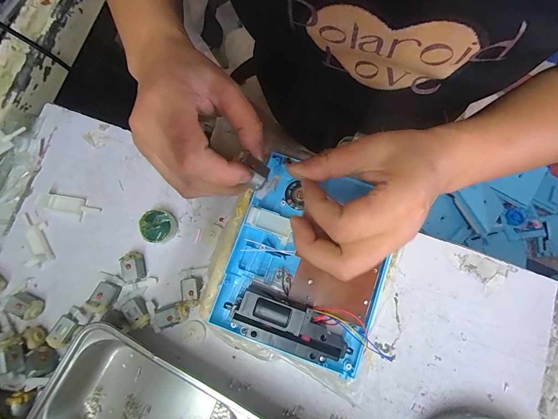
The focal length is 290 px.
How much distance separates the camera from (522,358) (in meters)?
0.283

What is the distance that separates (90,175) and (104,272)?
0.106 metres

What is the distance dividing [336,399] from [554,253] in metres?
1.007

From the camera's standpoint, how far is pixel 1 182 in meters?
0.317

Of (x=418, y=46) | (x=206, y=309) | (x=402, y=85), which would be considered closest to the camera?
(x=418, y=46)

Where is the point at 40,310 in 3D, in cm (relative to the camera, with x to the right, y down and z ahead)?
(-23.4, 9.9, 28.7)

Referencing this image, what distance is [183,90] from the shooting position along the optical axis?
0.175 metres

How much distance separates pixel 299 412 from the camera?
0.274 metres

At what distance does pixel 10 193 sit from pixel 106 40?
9.57 inches

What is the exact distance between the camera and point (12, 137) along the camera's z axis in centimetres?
30.8

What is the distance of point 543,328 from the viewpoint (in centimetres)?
28.8

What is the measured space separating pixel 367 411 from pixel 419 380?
0.058 metres

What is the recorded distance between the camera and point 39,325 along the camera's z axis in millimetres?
290

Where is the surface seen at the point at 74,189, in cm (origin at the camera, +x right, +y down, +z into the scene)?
(-21.9, -2.2, 31.4)

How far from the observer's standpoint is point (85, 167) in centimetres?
31.9

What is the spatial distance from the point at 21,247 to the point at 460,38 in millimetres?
417

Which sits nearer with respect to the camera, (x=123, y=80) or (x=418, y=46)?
(x=418, y=46)

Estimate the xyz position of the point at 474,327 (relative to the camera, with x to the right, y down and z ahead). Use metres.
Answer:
(0.191, 0.115, 0.286)

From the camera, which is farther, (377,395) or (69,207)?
(69,207)

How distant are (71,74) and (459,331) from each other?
53.9 centimetres

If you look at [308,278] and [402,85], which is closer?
[402,85]

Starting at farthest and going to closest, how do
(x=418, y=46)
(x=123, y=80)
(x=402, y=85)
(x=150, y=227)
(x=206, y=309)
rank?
(x=123, y=80)
(x=150, y=227)
(x=206, y=309)
(x=402, y=85)
(x=418, y=46)

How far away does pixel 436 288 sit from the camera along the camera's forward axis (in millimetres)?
294
